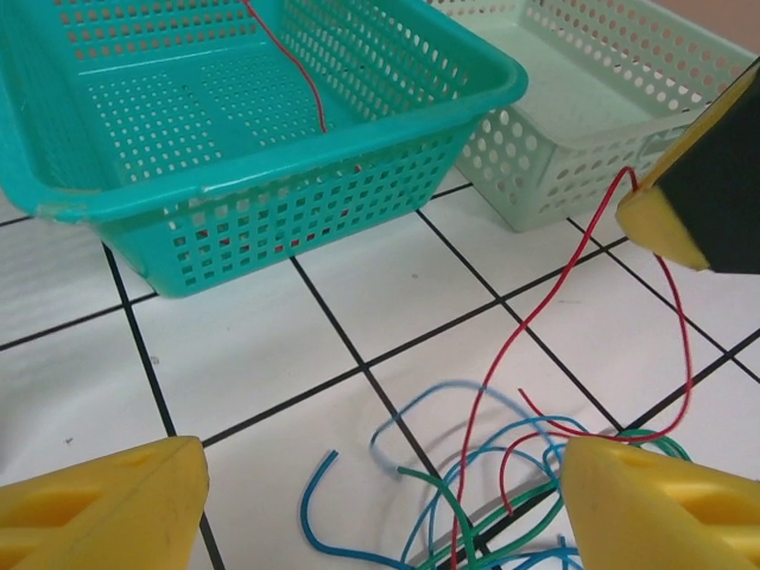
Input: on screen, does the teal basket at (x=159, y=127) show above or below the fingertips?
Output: Above.
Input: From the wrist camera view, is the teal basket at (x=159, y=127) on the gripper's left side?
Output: Yes.
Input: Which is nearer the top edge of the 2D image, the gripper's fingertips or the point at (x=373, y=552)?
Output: The gripper's fingertips.
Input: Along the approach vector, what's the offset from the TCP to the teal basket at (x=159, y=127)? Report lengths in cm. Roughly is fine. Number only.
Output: 32
